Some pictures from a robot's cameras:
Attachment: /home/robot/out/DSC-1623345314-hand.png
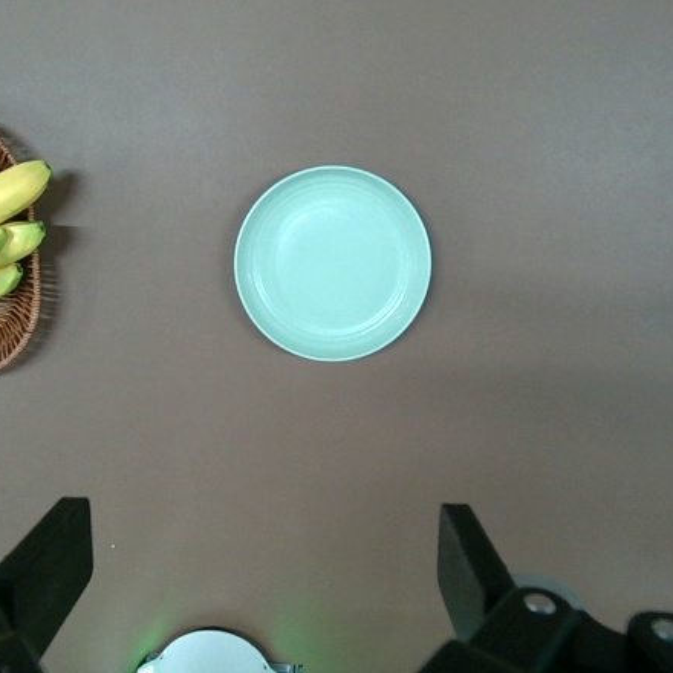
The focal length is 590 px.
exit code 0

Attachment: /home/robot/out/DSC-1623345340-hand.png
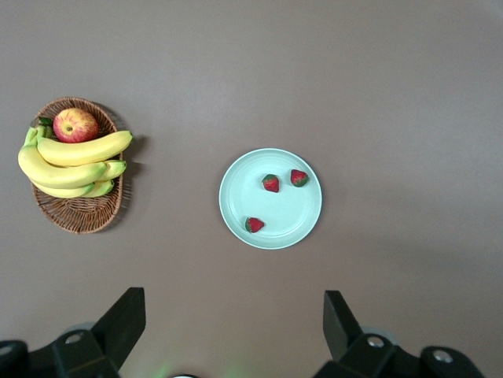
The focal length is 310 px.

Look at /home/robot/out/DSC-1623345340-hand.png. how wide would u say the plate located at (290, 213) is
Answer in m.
about 0.202 metres
